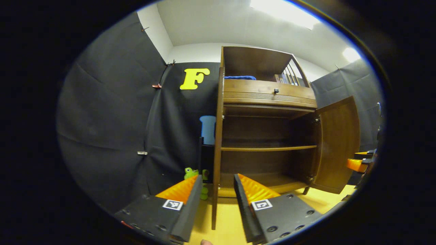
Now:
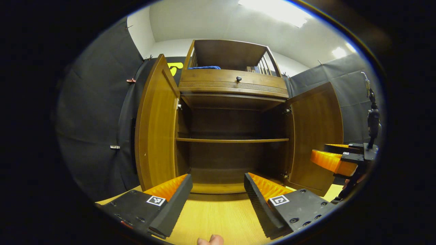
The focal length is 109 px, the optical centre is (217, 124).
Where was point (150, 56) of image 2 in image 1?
[173, 61]
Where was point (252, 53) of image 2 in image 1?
[279, 61]
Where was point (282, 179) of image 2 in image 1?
[308, 181]
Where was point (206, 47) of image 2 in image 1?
[234, 54]
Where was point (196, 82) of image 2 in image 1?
[236, 93]
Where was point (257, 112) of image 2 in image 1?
[286, 119]
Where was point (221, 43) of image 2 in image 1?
[249, 50]
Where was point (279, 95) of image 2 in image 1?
[309, 106]
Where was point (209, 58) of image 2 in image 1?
[237, 65]
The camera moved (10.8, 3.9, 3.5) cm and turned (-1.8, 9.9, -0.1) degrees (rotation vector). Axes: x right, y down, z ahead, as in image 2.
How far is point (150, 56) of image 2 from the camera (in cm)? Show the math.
Match in image 1: (173, 61)
Lens distortion: too large to triangulate
Depth ≈ 91.3 cm
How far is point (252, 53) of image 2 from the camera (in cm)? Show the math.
Match in image 1: (279, 61)
Lens distortion: too large to triangulate
Depth ≈ 69.7 cm
